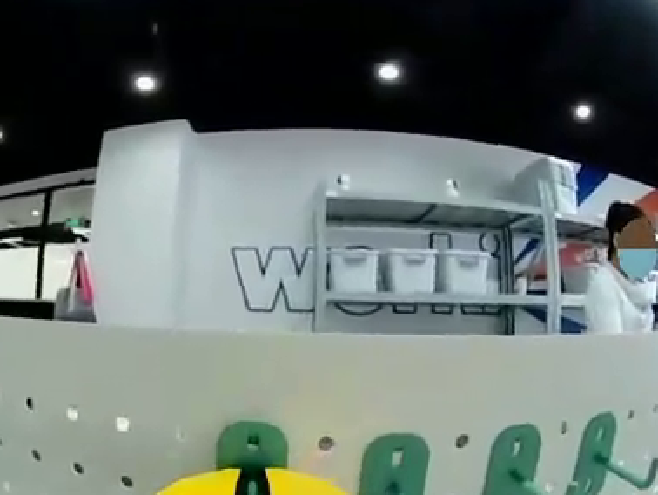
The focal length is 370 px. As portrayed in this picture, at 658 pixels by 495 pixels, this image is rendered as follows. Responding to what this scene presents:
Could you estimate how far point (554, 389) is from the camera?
121 millimetres

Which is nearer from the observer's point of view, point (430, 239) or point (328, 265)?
point (328, 265)

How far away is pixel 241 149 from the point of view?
273.6 centimetres

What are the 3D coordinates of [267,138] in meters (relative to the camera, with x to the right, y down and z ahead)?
(-0.452, -0.858, 2.769)

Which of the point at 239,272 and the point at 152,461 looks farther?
the point at 239,272

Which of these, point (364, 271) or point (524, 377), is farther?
point (364, 271)

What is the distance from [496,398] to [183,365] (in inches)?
4.57

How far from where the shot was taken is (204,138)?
2.744m

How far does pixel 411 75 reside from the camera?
2663 mm

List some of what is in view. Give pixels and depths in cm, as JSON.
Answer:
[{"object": "white pegboard mounting plate", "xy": [4, 443], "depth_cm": 10.3}, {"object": "green hook", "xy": [251, 445], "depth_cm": 11.0}]

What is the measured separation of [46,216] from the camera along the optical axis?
297.8cm

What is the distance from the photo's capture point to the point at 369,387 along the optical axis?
118mm

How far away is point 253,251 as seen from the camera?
101.22 inches

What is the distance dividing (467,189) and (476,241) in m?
0.426

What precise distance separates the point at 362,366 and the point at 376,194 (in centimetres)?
202.4

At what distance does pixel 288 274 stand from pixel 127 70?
2094 millimetres

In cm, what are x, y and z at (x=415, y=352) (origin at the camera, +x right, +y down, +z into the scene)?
(3.1, 3.5, 12.1)

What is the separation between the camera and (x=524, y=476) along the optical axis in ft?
0.371
